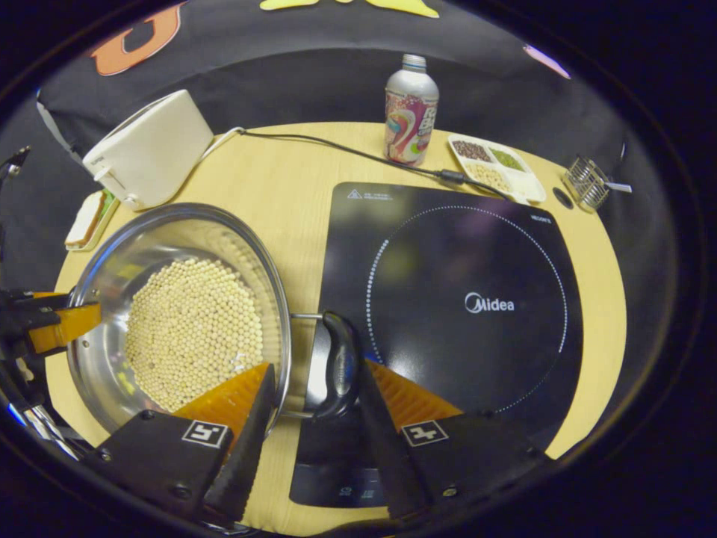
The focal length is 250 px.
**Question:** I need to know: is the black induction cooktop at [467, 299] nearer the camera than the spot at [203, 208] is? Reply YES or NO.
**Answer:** NO

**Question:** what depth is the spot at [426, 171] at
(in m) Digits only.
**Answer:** 0.292

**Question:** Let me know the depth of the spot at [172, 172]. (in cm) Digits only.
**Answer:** 24.9

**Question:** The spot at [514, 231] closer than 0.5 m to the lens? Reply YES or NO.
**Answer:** YES

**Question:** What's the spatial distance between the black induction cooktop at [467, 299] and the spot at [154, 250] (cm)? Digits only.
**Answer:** 30.1

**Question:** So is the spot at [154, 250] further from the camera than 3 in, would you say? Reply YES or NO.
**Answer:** YES

